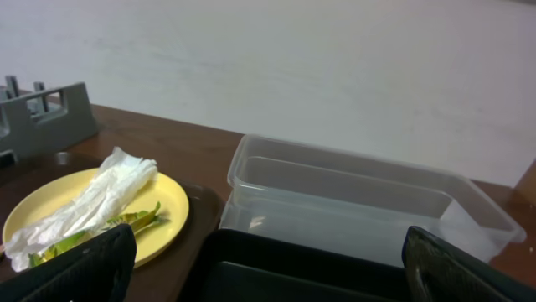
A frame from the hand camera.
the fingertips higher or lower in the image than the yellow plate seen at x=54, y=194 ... Lower
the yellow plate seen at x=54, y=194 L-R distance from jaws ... Left 10.4 inches
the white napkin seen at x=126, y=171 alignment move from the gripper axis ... Left 7.7 inches and down 4.4 inches
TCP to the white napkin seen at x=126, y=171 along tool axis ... 10.1 inches
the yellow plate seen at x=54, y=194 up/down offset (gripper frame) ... Down 4.7 inches
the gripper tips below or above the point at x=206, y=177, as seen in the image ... Below
